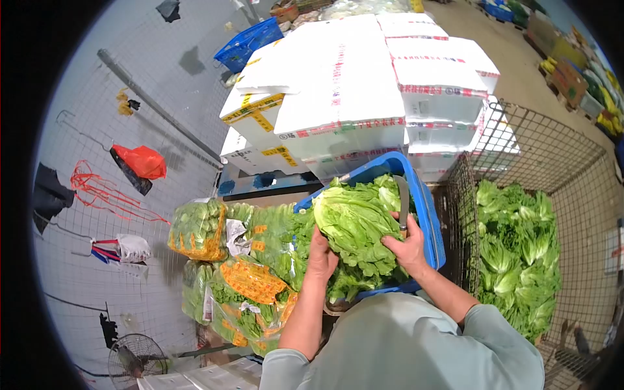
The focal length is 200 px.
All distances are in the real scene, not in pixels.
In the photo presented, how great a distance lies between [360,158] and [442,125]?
1.349 ft

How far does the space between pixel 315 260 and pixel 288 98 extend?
0.650 meters

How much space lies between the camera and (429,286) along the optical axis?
0.369 m

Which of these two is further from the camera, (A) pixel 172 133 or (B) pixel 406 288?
(A) pixel 172 133

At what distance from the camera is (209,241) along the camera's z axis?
3.479 ft

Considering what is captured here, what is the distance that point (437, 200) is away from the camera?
141.3cm

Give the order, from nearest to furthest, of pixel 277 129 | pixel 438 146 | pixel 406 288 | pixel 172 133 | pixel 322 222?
pixel 322 222
pixel 406 288
pixel 277 129
pixel 438 146
pixel 172 133

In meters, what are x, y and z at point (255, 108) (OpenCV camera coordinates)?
(-0.410, -0.491, 0.825)

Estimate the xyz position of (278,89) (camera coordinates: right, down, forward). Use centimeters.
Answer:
(-26.4, -51.3, 72.3)

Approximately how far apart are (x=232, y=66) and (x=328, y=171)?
2204 millimetres

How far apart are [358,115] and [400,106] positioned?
0.473 ft

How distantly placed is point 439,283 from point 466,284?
0.619m

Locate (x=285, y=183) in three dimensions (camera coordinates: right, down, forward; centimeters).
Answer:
(-45.8, -21.6, 163.8)

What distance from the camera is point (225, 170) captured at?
1918mm

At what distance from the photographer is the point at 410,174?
0.620 meters

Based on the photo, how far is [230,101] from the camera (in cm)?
85.5

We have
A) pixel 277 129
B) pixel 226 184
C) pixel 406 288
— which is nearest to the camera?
pixel 406 288

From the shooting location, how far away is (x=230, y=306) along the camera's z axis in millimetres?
1102

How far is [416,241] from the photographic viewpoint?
36.9 centimetres

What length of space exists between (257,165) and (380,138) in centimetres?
127.5

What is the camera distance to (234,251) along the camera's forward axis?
1.169 meters

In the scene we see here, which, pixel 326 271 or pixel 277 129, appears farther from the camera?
pixel 277 129

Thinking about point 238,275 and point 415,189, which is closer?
point 415,189
